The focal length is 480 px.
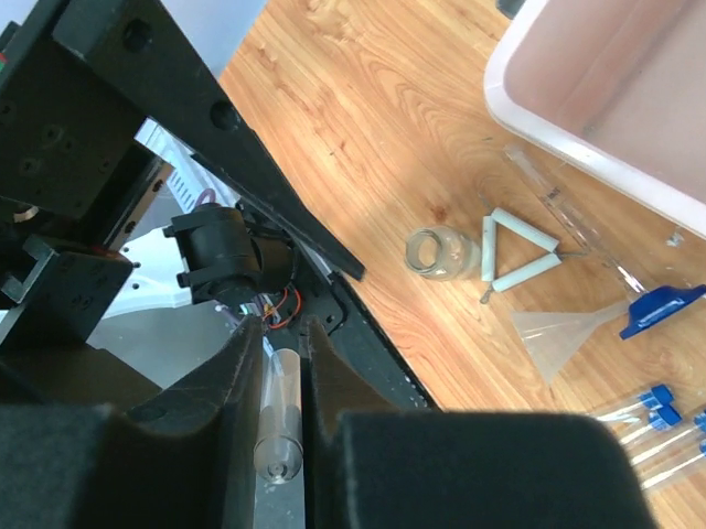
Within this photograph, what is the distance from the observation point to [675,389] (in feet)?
1.153

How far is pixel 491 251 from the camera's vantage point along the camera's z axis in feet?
1.348

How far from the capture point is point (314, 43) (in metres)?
0.520

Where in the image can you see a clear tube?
(279, 419)

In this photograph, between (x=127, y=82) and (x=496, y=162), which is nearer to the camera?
(x=127, y=82)

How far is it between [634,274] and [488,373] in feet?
0.440

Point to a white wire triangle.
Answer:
[515, 251]

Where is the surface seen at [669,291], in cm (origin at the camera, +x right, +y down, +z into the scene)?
(20.2, 1.7, 32.7)

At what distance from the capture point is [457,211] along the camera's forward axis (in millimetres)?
435

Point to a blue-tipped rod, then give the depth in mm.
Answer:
(662, 309), 316 mm

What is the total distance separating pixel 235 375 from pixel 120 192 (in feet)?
0.389

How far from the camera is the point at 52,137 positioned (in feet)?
0.375

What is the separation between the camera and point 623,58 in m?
0.358

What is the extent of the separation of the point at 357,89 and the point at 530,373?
0.314 meters

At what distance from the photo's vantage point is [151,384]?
182 millimetres

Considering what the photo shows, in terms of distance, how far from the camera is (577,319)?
1.251 feet

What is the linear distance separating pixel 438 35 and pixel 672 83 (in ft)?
0.626

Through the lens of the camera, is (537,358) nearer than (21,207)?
No

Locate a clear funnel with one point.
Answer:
(557, 331)

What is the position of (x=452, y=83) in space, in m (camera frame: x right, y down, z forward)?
(0.089, -0.164, 0.437)

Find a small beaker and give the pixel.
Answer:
[441, 254]

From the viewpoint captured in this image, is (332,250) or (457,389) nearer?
(332,250)
